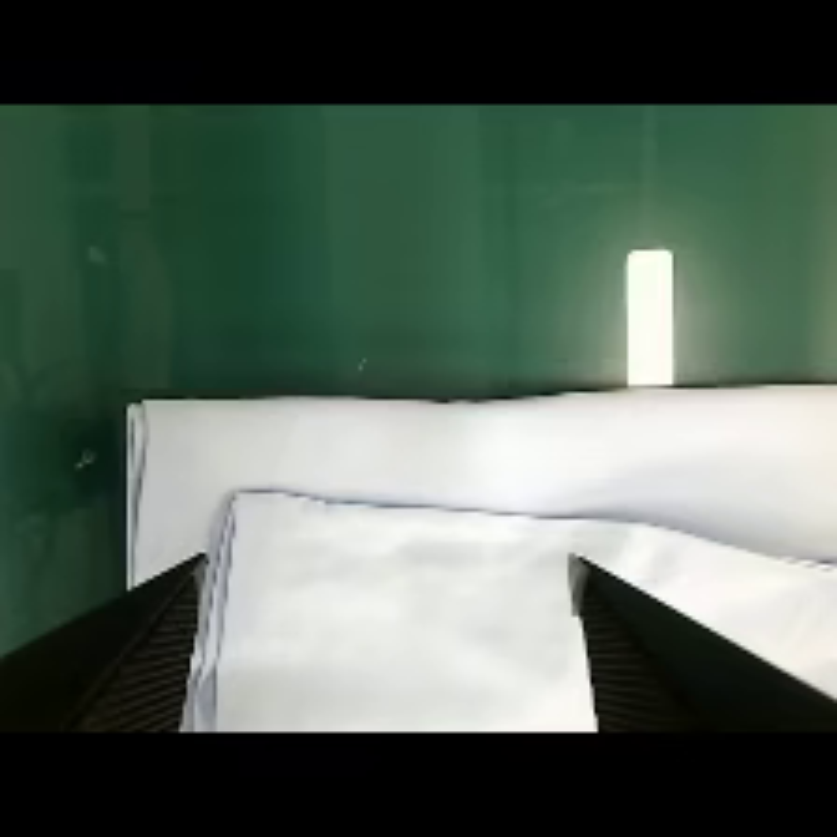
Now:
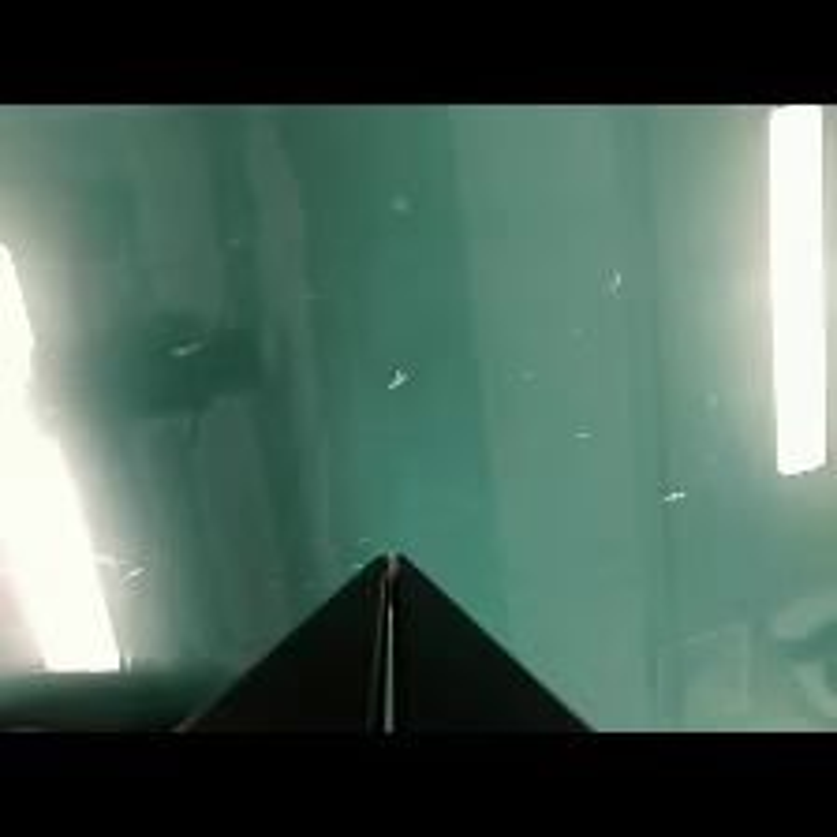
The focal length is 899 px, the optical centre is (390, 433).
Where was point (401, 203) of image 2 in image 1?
[94, 241]
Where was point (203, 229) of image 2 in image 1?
out of view
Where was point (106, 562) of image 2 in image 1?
out of view
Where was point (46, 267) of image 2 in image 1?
out of view
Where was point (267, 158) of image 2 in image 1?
out of view
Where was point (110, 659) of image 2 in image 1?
out of view
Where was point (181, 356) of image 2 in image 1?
out of view
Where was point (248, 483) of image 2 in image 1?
out of view
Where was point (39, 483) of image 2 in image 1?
out of view
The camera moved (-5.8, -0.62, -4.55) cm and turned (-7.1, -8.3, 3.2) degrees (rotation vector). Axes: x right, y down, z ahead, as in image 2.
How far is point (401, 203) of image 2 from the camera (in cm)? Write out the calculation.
Same point in image 1: (94, 241)
Lens distortion: small
Corrected for the turn = (94, 241) rotated by (7.1, 8.3, -3.2) degrees = (212, 144)
Shift in x = 212 - 401 = -189 px
Pixels from centre = 212 - 390 = -178 px
Depth = (focal length · move right - pixels from centre · move ahead) / shift = (899 · (-5.8) - (-178) · (-4.55)) / (-189) = (-5214.2 - 809.9) / (-189) = -6024.1 / (-189) = 31.9 cm
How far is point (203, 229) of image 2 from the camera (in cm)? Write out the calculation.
Same point in image 1: out of view, so can't triangulate
Depth ≈ 30.1 cm
